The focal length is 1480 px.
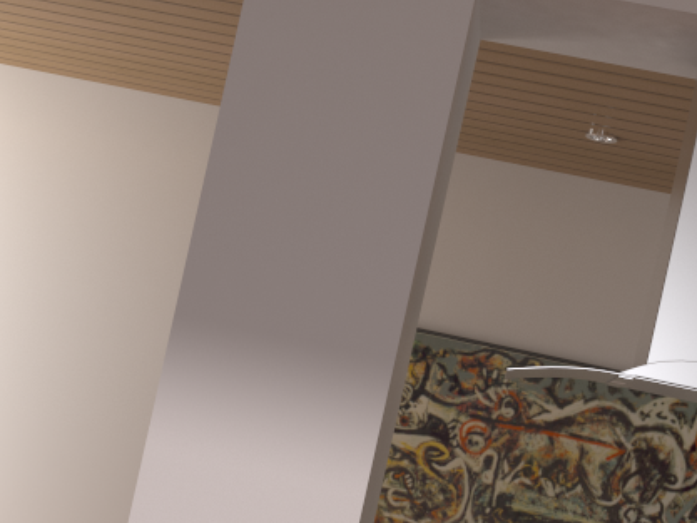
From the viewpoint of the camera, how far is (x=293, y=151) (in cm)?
264

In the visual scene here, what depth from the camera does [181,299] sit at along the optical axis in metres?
2.62

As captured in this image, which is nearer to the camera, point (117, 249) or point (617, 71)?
point (617, 71)

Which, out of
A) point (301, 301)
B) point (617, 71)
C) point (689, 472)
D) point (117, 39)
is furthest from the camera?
point (689, 472)

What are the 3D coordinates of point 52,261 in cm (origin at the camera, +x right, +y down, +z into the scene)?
(-114, 0, 568)

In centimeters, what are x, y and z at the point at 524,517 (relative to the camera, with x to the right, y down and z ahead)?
(64, 93, 538)

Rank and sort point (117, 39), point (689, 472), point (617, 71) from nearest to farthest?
point (617, 71), point (117, 39), point (689, 472)

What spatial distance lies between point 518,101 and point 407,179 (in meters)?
2.08

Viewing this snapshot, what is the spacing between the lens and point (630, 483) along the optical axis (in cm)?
537

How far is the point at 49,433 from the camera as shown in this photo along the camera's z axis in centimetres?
560

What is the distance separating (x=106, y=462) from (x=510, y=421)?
1532mm

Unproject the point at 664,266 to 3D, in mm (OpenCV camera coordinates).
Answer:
(564, 11, 2681)

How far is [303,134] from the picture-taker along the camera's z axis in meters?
2.64

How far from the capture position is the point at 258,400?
2.59 m

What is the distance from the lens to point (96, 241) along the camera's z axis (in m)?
5.68

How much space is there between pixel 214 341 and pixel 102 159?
3235mm

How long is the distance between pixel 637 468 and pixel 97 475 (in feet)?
6.60

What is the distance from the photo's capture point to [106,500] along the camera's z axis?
5547 mm

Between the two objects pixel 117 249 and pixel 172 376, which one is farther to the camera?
pixel 117 249

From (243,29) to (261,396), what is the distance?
653 mm

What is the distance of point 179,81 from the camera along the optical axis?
5408mm

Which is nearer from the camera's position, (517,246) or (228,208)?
(228,208)

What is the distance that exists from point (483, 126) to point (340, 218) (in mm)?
2521
